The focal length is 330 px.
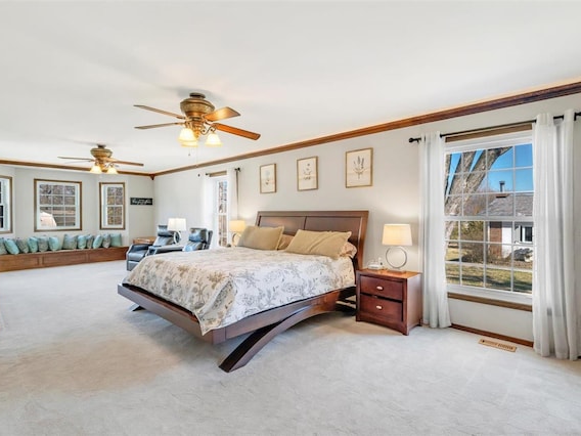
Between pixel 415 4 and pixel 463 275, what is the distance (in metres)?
3.03

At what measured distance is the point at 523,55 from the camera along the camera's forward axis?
7.88 feet

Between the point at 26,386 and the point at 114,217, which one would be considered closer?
the point at 26,386

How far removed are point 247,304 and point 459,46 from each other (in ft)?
8.36

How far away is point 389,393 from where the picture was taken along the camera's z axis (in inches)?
90.6

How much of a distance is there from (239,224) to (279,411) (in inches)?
161

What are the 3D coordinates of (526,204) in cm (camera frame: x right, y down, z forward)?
(239, -14, 333)

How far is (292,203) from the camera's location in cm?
543

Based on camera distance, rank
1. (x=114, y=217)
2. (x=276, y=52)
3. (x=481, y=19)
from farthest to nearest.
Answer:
(x=114, y=217)
(x=276, y=52)
(x=481, y=19)

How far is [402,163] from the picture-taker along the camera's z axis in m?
4.04

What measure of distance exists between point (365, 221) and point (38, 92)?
382 cm

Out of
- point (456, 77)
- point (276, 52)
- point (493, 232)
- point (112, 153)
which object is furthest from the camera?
point (112, 153)

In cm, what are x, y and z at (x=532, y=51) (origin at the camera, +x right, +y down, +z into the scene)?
(172, -119, 234)

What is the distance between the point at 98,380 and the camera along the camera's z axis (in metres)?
2.43

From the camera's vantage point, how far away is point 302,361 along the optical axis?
2.79 meters

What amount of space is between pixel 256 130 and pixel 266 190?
4.97 ft

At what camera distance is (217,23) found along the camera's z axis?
1941 millimetres

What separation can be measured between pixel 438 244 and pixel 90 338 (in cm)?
377

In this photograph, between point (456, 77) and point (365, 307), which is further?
point (365, 307)

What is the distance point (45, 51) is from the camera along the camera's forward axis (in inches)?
88.7

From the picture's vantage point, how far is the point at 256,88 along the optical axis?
2.98 m

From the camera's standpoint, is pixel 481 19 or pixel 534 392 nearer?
pixel 481 19

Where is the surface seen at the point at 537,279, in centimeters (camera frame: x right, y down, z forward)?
(227, 57, 301)
